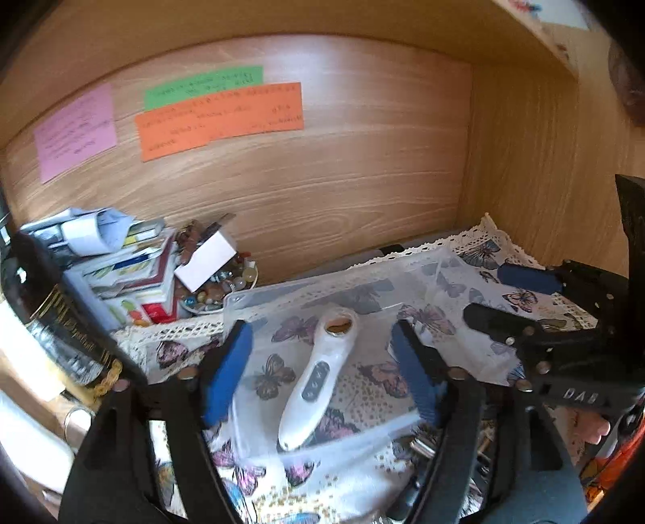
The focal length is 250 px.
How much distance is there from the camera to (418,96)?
29.5cm

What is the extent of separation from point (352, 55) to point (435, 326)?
35.5 cm

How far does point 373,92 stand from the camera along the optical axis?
0.905 ft

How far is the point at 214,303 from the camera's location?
0.256m

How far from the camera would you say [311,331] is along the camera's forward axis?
272 mm

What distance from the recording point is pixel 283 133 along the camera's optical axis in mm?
273

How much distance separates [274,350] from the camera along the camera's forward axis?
252 millimetres

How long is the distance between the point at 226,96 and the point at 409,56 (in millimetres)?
261

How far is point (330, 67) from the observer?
23.9 centimetres

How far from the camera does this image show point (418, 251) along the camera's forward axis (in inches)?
14.27

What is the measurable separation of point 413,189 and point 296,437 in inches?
15.41

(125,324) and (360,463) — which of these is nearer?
(360,463)

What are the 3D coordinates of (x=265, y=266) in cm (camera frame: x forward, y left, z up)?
(36.5, 8.5, -0.8)

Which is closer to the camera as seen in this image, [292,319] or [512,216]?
[292,319]

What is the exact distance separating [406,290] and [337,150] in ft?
0.691

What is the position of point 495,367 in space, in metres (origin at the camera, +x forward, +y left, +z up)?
(0.206, -0.191, -0.118)

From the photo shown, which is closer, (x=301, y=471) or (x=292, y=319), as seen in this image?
(x=301, y=471)
